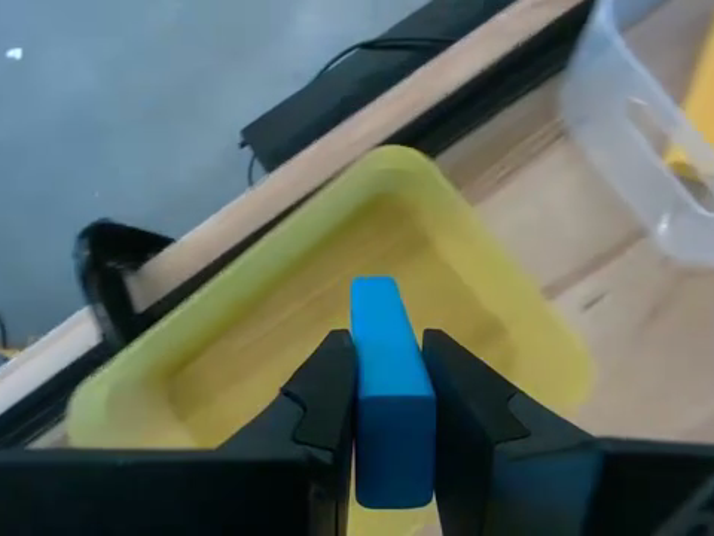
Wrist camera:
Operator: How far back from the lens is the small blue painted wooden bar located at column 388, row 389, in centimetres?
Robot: 7.9 centimetres
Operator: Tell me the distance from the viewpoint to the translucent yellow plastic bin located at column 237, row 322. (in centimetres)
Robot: 25.5 centimetres
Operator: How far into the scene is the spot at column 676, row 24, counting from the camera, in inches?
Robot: 10.0 inches
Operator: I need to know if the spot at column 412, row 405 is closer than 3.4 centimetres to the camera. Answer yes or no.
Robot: No
